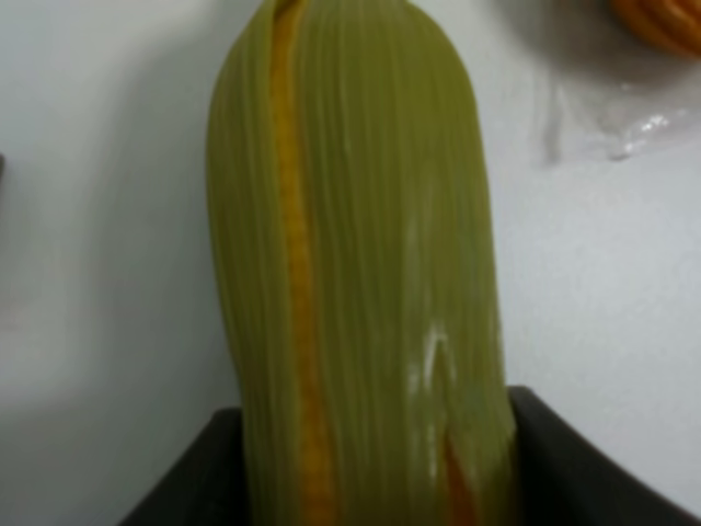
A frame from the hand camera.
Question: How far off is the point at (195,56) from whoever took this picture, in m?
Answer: 0.150 meters.

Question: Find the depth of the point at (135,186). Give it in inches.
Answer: 5.8 inches.

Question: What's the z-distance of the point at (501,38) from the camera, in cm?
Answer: 16.6 centimeters.

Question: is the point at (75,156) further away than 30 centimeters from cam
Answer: Nope.

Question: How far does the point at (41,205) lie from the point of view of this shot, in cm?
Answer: 14.2 centimeters.

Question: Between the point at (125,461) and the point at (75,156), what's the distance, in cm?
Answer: 6.7 centimeters.

